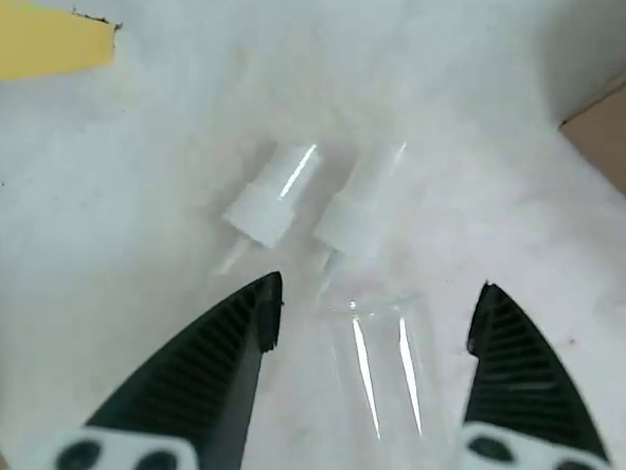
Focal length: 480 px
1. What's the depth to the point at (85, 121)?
The camera is 200 mm from the point at (85, 121).
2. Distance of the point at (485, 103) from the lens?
About 191 mm.
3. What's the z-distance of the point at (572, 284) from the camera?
It's 183 mm away.
